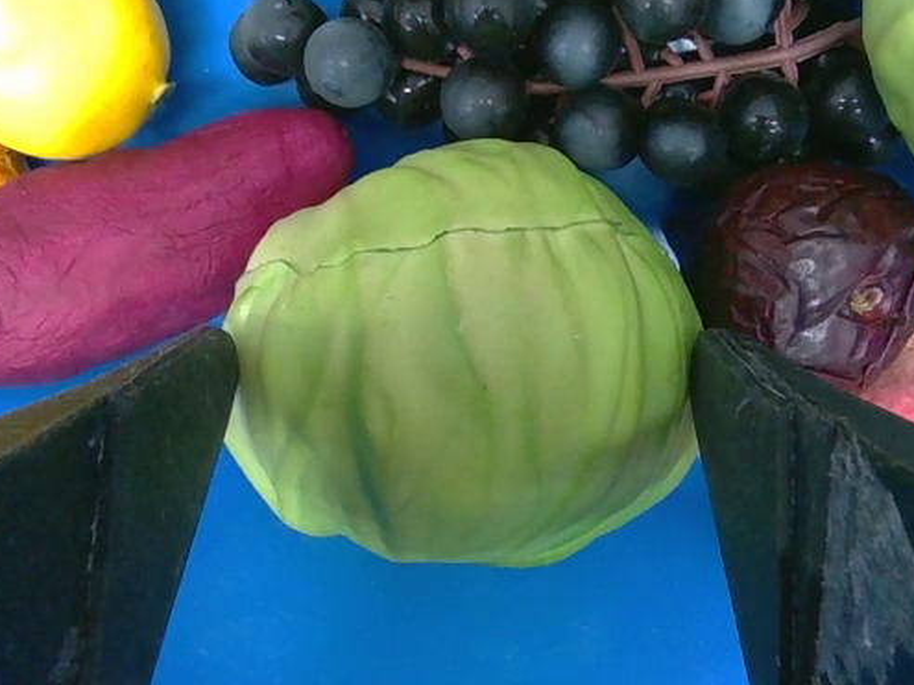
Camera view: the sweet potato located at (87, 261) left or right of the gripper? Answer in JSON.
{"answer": "left"}
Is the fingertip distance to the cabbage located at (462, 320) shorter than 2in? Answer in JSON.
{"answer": true}
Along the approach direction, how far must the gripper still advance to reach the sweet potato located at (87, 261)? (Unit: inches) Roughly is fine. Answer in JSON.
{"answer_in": 1}
